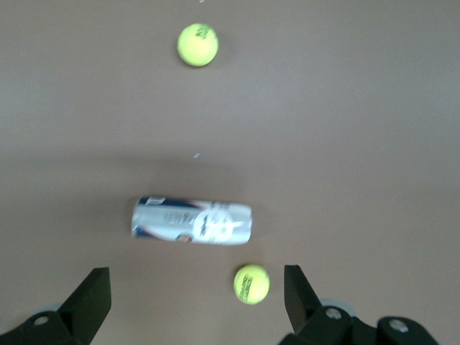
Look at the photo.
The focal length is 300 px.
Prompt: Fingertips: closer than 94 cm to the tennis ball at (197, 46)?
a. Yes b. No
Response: a

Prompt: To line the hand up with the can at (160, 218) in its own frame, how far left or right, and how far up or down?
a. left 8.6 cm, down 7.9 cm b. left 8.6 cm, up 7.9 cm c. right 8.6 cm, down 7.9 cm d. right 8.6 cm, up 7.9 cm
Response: a

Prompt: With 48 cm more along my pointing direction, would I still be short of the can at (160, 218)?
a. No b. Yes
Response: a

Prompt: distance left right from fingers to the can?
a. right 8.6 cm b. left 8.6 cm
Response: b

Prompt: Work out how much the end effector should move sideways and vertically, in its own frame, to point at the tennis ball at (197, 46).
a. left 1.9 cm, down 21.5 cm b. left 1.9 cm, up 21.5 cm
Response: b

